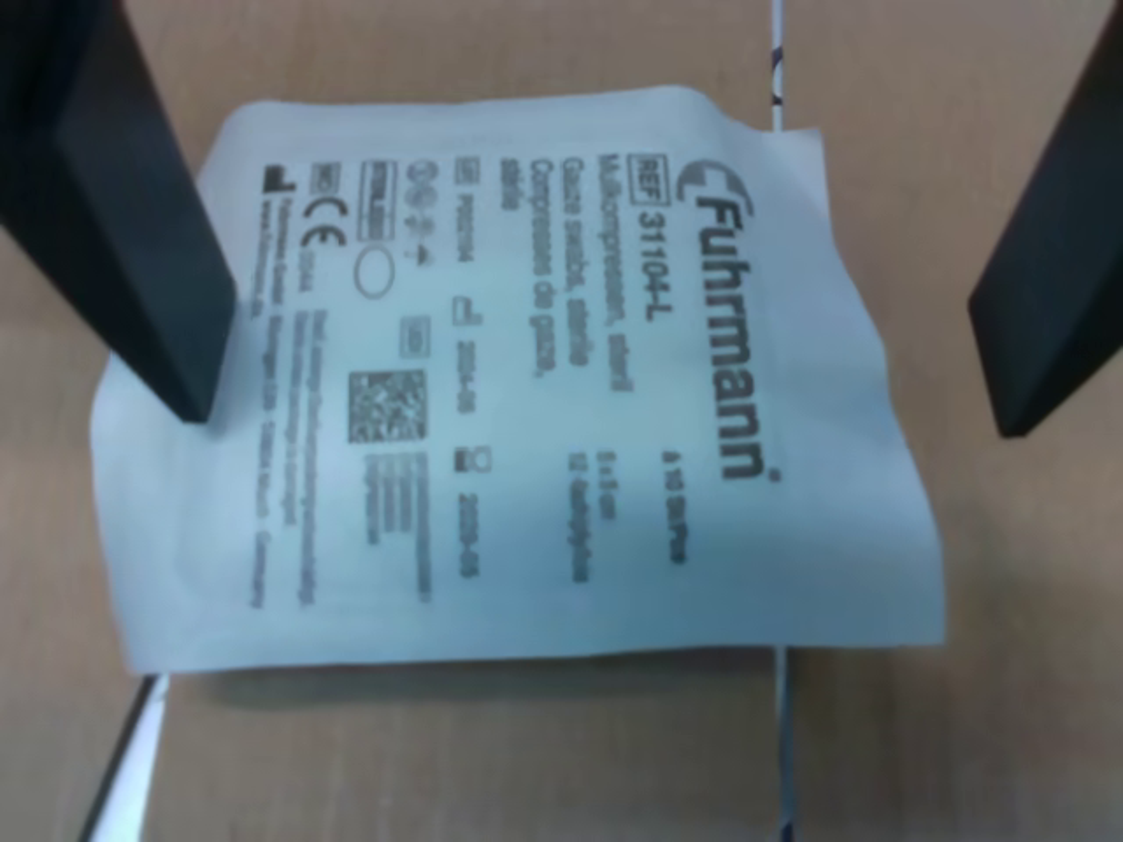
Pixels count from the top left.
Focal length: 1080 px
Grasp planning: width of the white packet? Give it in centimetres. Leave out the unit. 8.7
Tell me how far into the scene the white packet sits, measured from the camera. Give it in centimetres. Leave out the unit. 11.7
